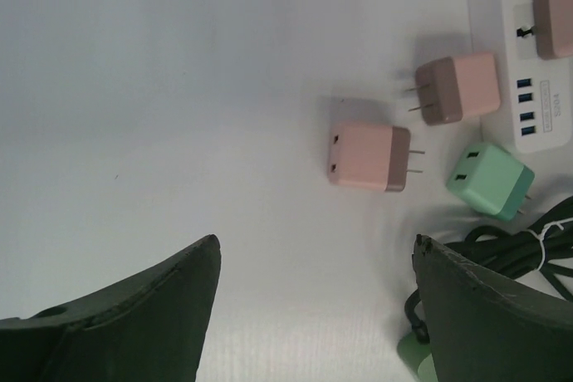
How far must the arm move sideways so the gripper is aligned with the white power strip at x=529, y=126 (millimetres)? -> Right: 142 millimetres
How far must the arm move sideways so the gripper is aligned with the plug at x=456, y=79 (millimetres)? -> Right: 88 millimetres
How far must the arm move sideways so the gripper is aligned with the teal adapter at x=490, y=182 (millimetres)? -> Right: 117 millimetres
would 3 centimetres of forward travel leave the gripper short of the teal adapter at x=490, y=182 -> Yep
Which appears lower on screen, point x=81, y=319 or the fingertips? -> Point x=81, y=319
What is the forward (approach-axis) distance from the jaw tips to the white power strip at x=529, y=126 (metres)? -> Approx. 0.108 metres
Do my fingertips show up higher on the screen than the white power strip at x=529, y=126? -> Nope
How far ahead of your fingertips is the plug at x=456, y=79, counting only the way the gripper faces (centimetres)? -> Approx. 12.0 centimetres
